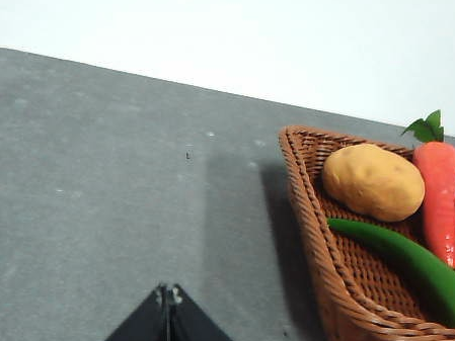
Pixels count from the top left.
How far the fingers are from the pepper at (x=413, y=269) (centimetres)?
27.7 cm
